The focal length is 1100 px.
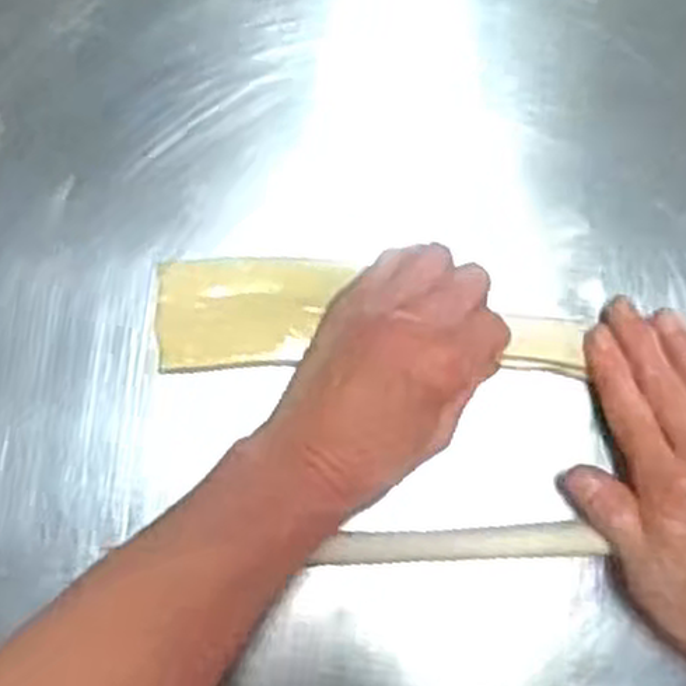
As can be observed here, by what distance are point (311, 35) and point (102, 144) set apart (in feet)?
0.400

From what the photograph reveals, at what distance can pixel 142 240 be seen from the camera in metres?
0.542

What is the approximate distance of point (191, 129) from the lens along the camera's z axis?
0.549 metres

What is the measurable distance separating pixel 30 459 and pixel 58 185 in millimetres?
135

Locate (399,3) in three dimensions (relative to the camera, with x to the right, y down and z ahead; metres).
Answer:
(0.030, -0.180, 0.568)

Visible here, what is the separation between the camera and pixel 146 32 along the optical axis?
558 millimetres

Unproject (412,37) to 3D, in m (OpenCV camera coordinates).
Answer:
(0.037, -0.162, 0.568)

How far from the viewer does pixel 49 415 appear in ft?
1.741

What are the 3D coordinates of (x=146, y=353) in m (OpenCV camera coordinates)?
(-0.096, 0.004, 0.537)

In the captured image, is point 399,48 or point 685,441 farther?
point 399,48

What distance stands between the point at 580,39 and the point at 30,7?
0.946 feet

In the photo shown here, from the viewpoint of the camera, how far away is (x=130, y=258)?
1.773 feet

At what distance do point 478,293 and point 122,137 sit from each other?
0.667 feet

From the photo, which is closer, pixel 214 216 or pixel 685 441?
pixel 685 441

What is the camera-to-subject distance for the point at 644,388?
19.46 inches

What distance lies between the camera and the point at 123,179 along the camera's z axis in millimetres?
543

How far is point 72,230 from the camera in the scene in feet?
1.775

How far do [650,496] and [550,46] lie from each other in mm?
242

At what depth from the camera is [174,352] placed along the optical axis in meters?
0.524

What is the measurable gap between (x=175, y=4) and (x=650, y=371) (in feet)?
0.992
